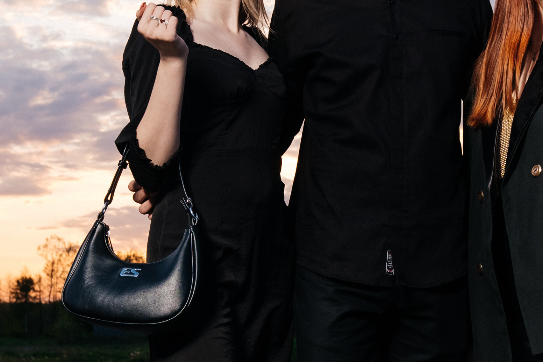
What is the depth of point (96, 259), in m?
2.295
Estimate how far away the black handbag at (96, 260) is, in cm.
234.0
